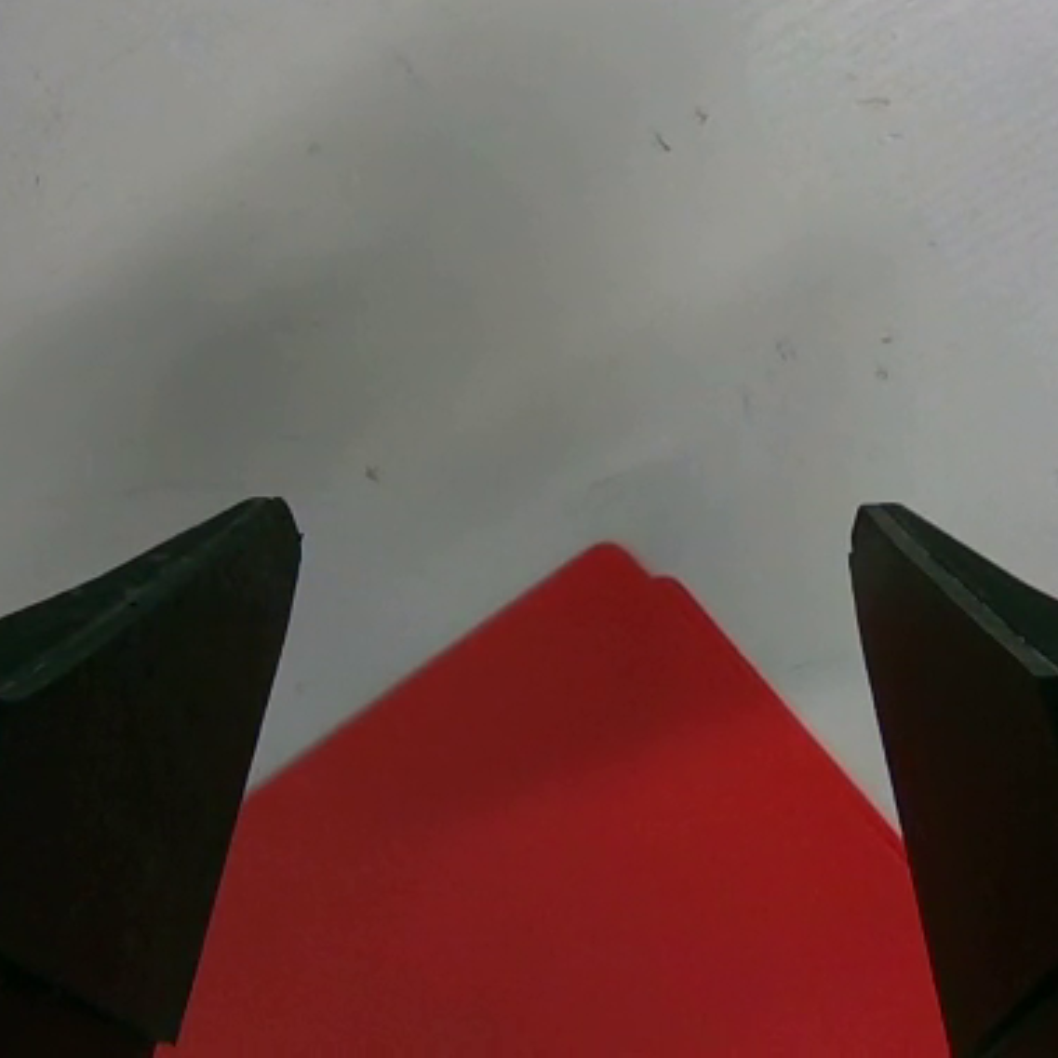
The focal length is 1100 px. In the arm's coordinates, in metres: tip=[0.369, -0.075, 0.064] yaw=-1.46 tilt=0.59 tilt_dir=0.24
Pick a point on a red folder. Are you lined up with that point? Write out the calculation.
Red folder: at (579, 847)
Going straight down, the gripper lands at: (610, 389)
Error right in the image ≈ -0.008 m
Error up in the image ≈ -0.108 m
Image right, in the arm's axes = (cos(yaw), sin(yaw)) = (cos(-1.46), sin(-1.46)) = (0.111, -0.994)
Image up, in the arm's axes = (-sin(yaw), cos(yaw)) = (0.994, 0.111)
Move = error right × image right + error up × image up = -0.008 × (0.111, -0.994) + (-0.108) × (0.994, 0.111) = (-0.108, -0.004) m
Goal = tip + move = (0.369, -0.075) + (-0.108, -0.004) = (0.261, -0.079) m
Distance to move = √((-0.108)² + (-0.004)²) = 0.108 m
Lined up (within 0.02 m)? 0.108 ≥ 0.02, so no
